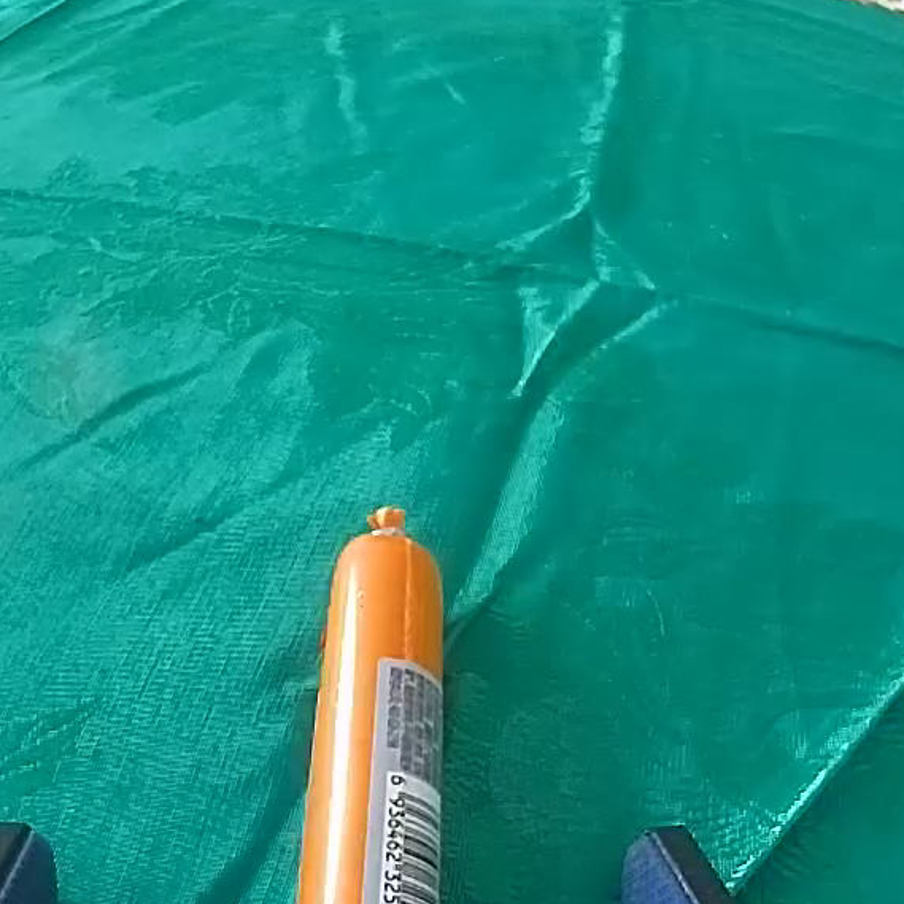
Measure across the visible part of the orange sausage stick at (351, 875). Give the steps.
Real size: about 1.5 cm
Opposite edges: (300, 872), (436, 882)
Apparent size = sqrt((436 - 300)^2 + (882 - 872)^2) = 136 px
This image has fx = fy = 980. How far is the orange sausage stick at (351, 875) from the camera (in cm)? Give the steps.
Distance from the camera = focal length * real size / apparent size = 980 * 1.5 / 136 = 10.8 cm
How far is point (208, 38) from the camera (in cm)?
32.3
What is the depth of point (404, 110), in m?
0.273
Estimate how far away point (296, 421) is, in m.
0.178
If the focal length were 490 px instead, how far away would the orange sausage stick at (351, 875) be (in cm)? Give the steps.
Distance from the camera = focal length * real size / apparent size = 490 * 1.5 / 136 = 5.4 cm
